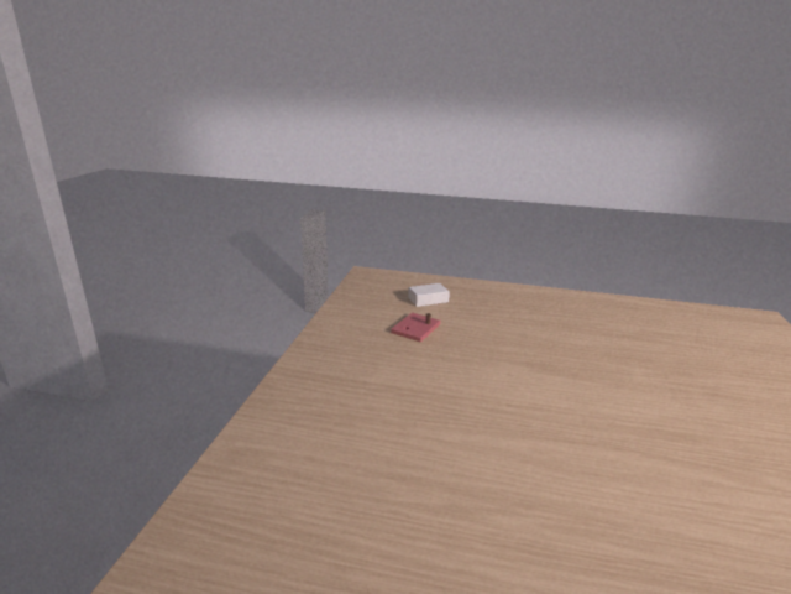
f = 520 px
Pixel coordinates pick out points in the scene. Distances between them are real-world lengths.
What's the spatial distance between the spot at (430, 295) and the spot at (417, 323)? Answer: 10.1 centimetres.
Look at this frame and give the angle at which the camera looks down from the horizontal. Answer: 25 deg.
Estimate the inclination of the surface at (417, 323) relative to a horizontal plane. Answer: 0 deg.
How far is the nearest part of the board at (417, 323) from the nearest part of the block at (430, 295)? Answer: 4.2 centimetres.
